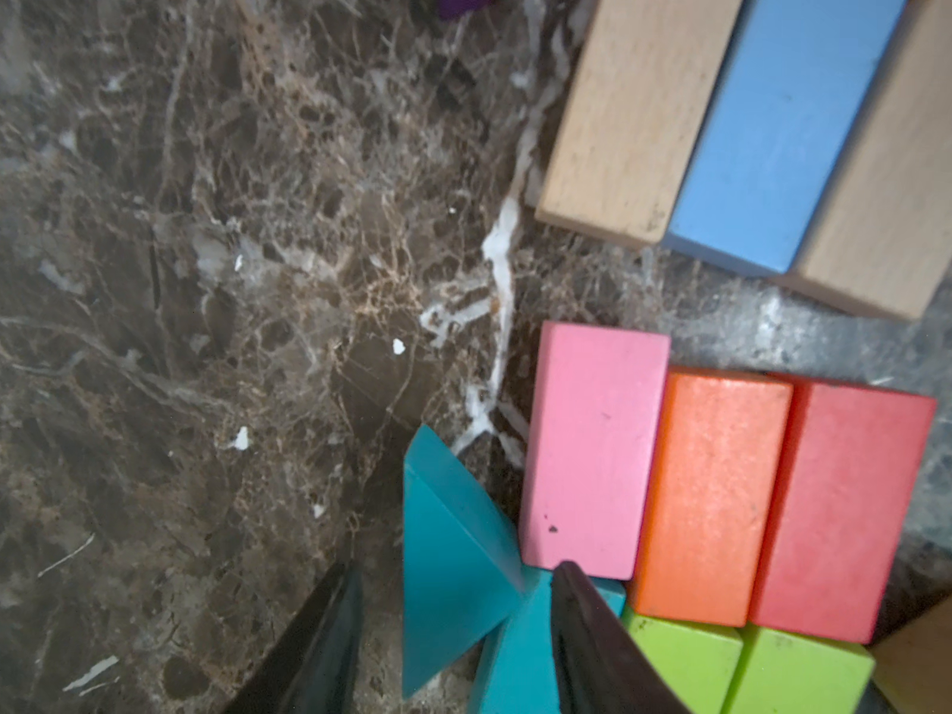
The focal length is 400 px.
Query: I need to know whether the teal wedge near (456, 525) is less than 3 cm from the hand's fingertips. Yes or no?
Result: Yes.
